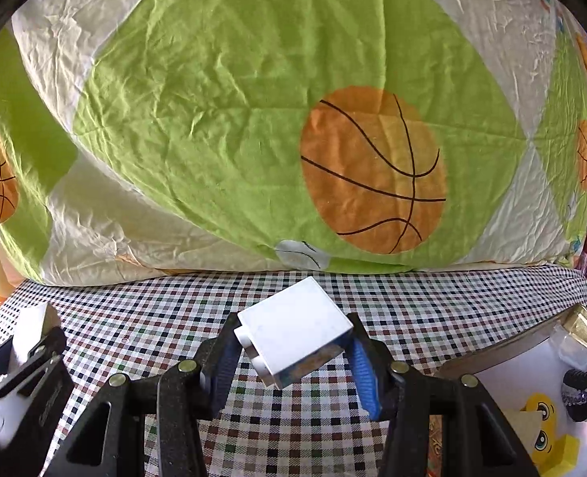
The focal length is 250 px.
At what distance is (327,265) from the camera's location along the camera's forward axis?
27.5 cm

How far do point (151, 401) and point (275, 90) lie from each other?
8.03 inches

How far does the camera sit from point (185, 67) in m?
0.149

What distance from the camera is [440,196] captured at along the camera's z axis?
219 millimetres

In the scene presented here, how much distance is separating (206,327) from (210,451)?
0.121 m

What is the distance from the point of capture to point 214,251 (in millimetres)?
258

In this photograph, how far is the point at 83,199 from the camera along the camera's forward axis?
0.200m

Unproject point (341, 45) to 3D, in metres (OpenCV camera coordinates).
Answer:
(0.039, -0.159, 0.153)

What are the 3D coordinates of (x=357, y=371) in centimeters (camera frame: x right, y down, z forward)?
(2.5, 5.1, 8.3)

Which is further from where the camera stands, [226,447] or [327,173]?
[327,173]

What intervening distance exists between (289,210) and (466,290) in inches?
9.92

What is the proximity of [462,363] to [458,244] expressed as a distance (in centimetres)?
17.5

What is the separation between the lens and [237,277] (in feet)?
0.935

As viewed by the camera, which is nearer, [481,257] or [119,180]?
[119,180]

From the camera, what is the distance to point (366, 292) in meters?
0.263

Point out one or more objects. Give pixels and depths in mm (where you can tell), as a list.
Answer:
- gold-rimmed box [585,324]
- yellow face toy [543,432]
- white toy brick [295,342]: 88 mm

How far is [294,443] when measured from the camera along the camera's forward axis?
4.64 inches

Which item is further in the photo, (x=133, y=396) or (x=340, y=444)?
(x=340, y=444)
